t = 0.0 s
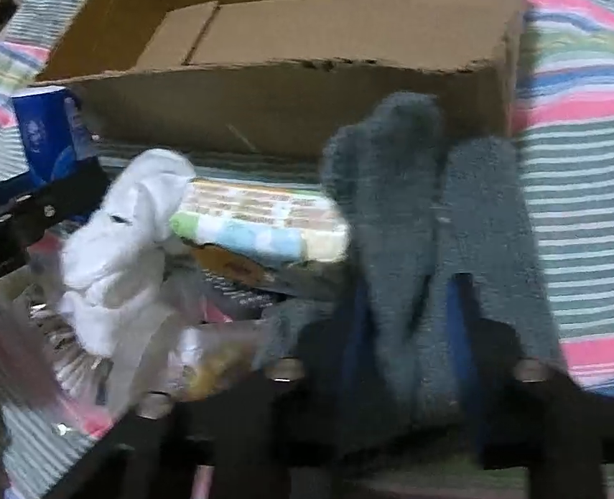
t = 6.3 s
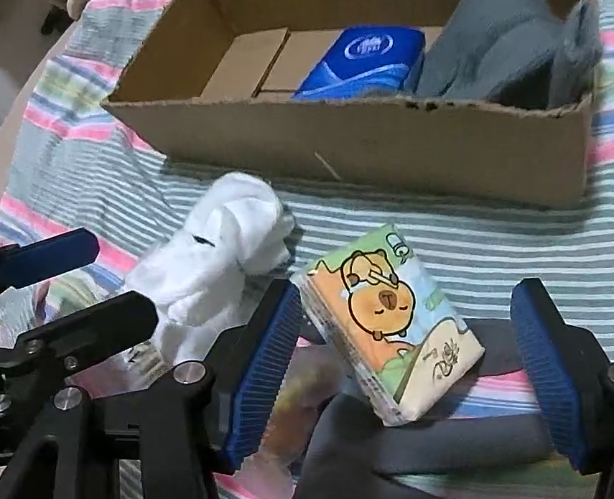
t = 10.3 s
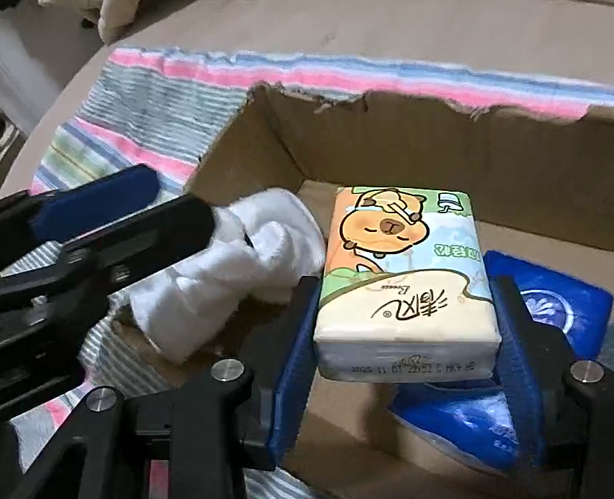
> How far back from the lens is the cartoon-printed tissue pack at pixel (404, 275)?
0.112 m.
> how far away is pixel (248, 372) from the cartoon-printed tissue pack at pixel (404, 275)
0.049 m.
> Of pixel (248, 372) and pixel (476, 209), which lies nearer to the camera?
Pixel (248, 372).
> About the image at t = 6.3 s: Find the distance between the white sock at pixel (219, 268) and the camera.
0.186 m.
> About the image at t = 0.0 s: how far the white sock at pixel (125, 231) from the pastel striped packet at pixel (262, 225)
0.072 m.
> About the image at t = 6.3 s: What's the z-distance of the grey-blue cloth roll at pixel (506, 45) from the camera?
0.140 m.
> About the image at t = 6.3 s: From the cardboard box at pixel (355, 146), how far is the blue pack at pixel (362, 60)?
0.067 m.
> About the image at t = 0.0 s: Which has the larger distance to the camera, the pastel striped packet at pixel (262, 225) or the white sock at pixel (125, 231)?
The white sock.
